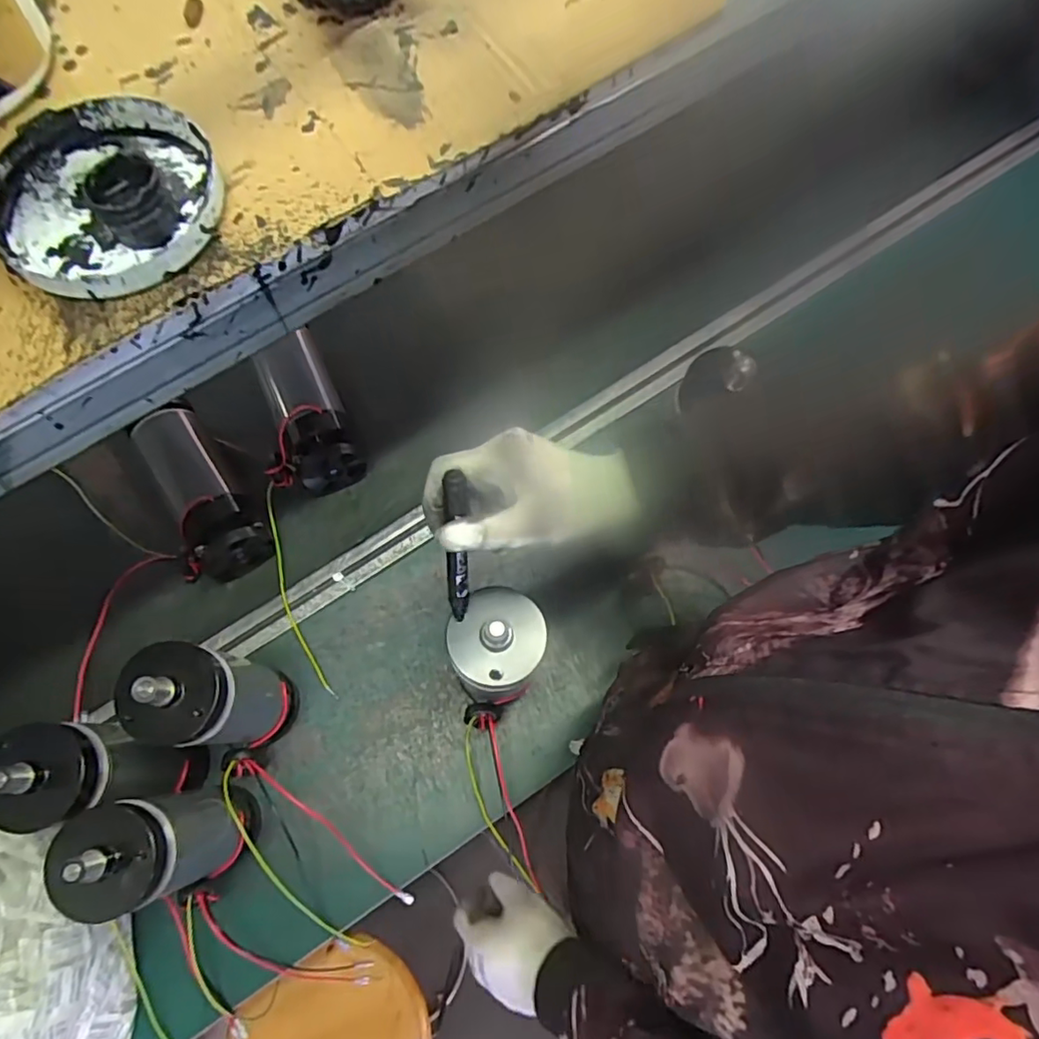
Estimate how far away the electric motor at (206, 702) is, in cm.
55.8
